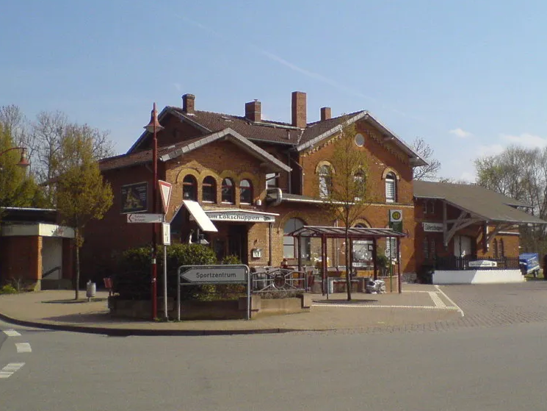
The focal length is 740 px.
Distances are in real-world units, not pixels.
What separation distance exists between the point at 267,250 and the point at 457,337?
20.4 meters

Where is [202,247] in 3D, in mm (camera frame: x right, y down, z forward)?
(-1897, 1114, 19706)

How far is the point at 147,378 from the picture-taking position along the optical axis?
1036 centimetres

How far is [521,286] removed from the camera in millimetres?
41350

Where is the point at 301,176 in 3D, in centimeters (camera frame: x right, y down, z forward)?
(152, -160, 3995)

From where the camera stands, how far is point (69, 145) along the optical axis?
27.5m

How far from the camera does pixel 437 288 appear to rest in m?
37.3

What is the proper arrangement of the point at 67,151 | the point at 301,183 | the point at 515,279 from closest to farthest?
the point at 67,151 < the point at 301,183 < the point at 515,279

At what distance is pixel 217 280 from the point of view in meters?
18.4

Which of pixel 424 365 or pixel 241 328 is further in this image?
pixel 241 328

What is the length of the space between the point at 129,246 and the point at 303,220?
9523mm

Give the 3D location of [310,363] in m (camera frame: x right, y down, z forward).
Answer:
(0.58, 2.48, 11.63)

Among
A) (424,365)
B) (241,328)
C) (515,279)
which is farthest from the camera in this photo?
(515,279)

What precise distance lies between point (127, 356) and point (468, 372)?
586cm

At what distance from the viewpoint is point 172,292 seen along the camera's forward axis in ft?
61.6

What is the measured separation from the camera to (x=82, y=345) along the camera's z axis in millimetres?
14455

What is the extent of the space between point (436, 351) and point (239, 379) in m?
4.16

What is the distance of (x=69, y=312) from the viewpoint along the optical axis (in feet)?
69.9

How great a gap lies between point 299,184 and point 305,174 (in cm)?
66

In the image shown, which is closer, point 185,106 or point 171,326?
point 171,326

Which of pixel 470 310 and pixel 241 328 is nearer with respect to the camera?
pixel 241 328

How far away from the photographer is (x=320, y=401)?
28.0 ft

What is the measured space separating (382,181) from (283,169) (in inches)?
418
